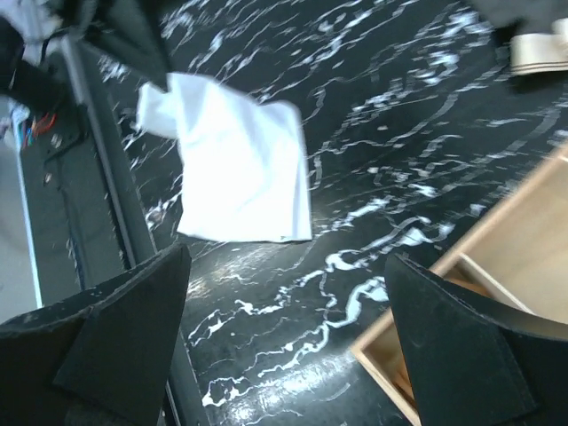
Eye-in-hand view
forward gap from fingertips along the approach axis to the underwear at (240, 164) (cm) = 22.5
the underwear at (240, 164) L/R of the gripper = left
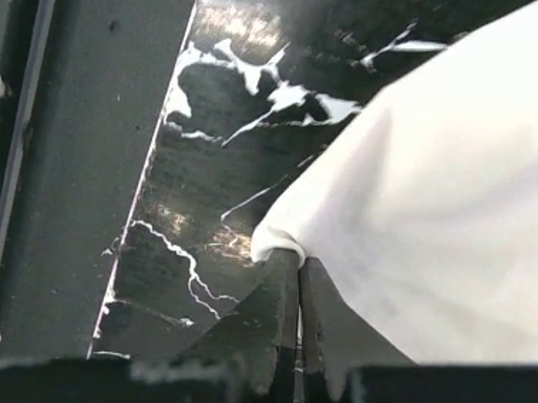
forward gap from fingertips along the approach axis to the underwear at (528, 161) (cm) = 1.9
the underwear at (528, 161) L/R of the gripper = right
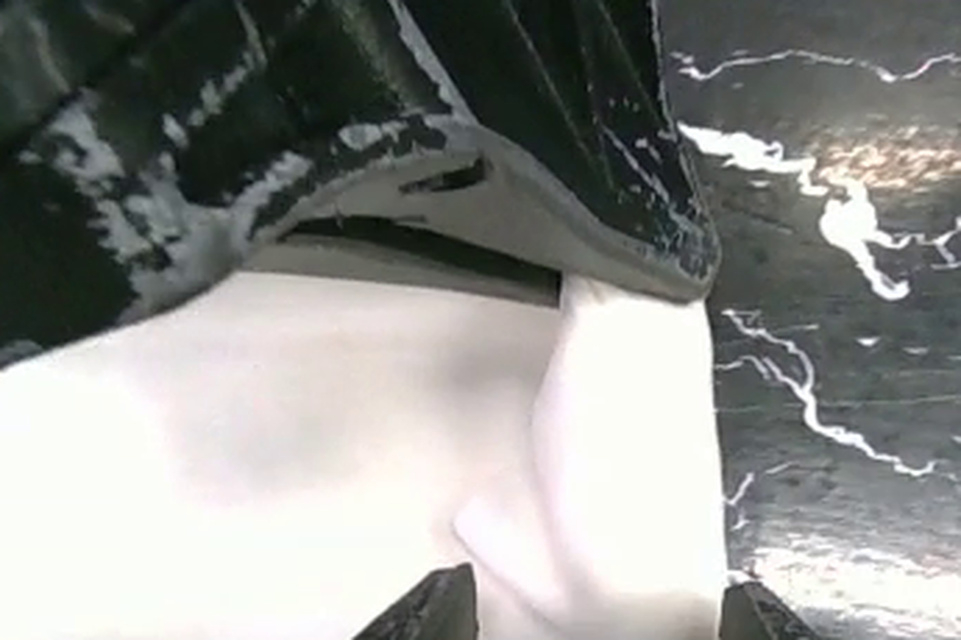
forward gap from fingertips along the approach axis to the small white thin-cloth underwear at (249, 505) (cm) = 3.4
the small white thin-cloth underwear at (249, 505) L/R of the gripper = left
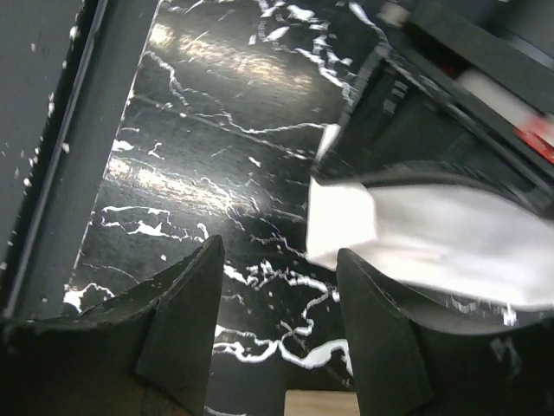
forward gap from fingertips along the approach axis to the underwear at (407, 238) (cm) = 4.7
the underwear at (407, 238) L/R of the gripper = right
